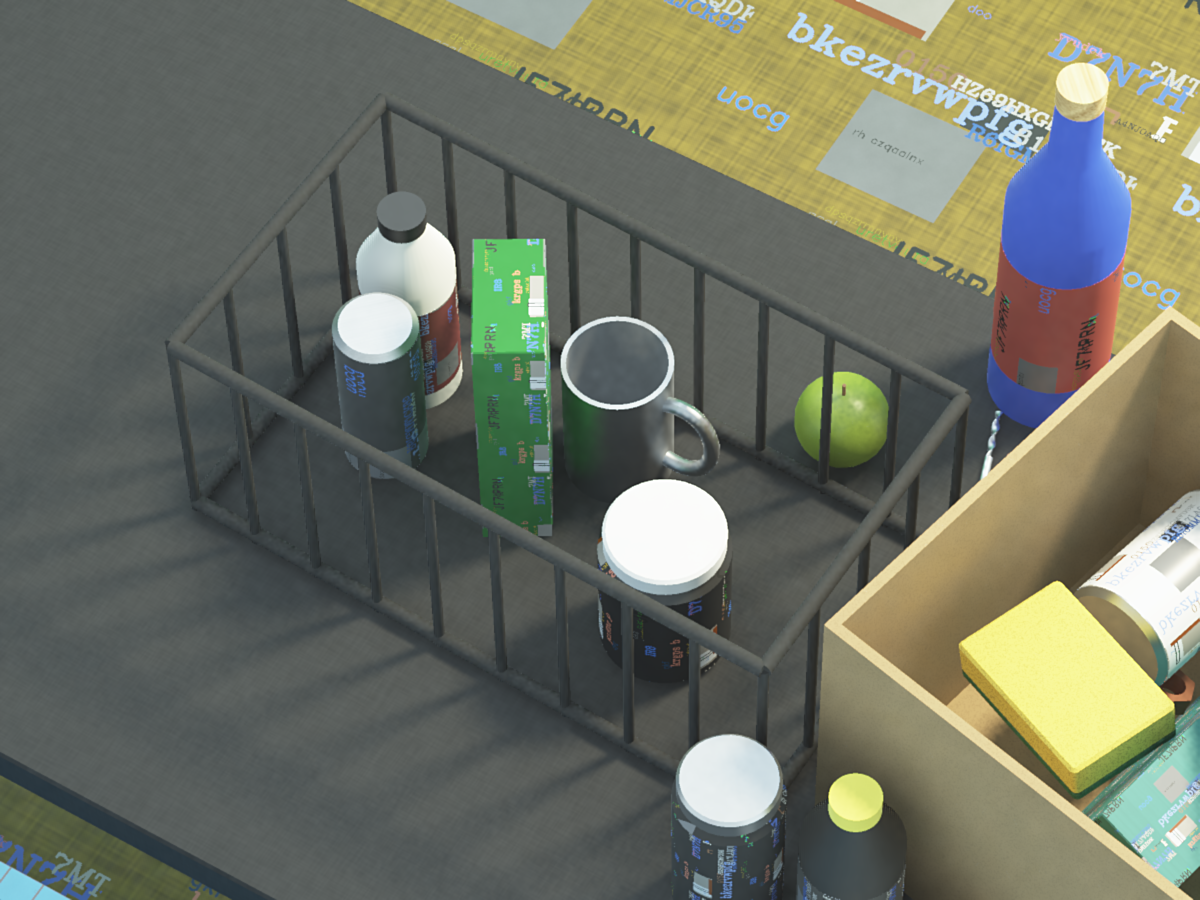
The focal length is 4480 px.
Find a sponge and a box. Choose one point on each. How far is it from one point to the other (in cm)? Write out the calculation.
Sponge: at (1067, 690), depth ≈ 254.1 cm
Box: at (512, 381), depth ≈ 264.9 cm
Difference in the image plane ≈ 36.3 cm
Depth difference = 264.9 − 254.1 = 10.8 cm
Straight-line distance = √(difference in the image plane² + depth difference²) = √(36.3² + 10.8²) = 37.9 cm
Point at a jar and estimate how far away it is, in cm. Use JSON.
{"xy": [668, 568], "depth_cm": 263.9}
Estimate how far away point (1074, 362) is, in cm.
277.1
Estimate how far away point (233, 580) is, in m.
2.775
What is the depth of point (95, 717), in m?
2.721
